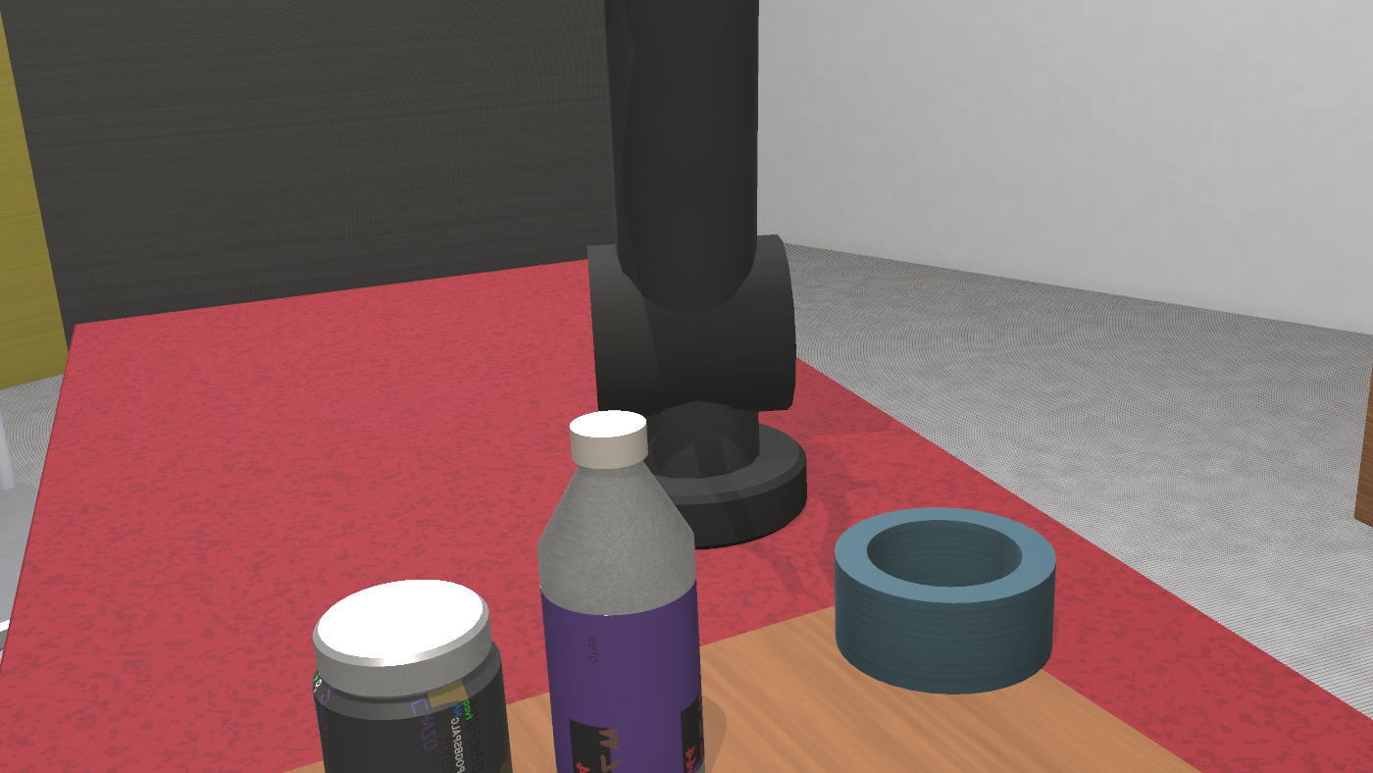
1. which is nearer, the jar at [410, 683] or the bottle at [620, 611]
the jar
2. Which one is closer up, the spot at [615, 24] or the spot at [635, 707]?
the spot at [635, 707]
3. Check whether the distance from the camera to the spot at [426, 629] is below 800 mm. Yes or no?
yes
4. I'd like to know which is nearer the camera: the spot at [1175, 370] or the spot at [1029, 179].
the spot at [1175, 370]
